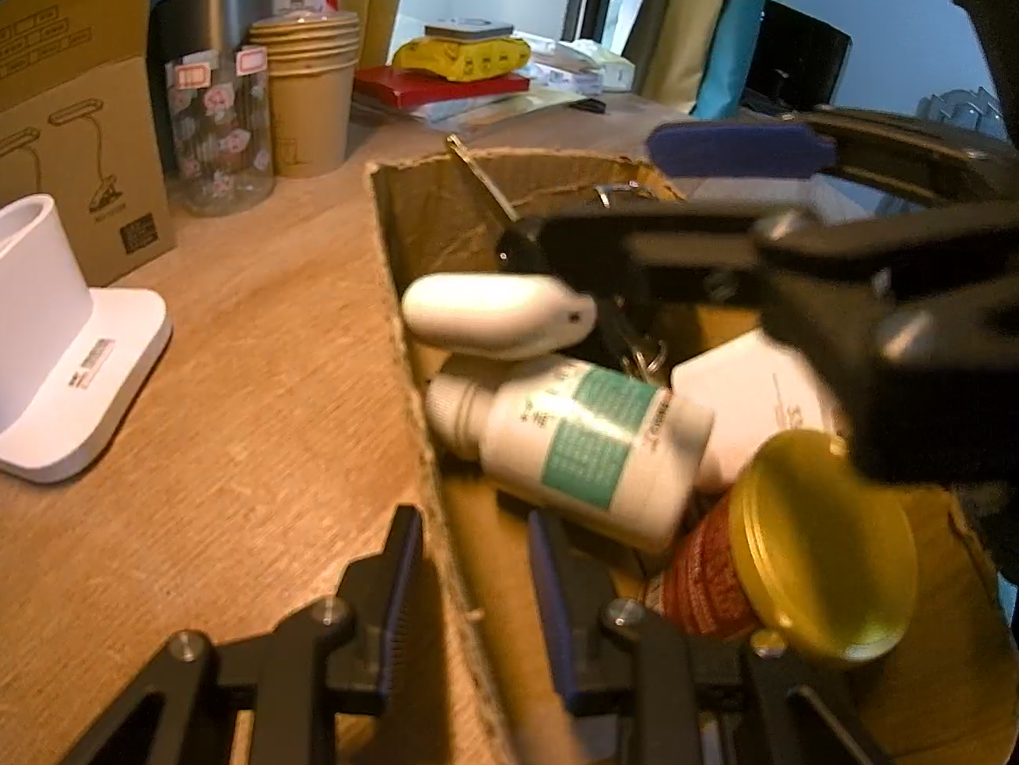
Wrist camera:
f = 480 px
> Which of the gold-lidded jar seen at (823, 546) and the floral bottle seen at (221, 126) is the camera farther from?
the floral bottle
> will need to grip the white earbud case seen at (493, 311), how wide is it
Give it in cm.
2.3 cm
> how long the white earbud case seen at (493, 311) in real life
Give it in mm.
53 mm
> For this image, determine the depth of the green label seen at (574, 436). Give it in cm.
11.4 cm
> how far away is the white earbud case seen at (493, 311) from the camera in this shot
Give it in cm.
11.5 cm
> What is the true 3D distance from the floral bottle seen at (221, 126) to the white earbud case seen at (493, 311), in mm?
220 mm
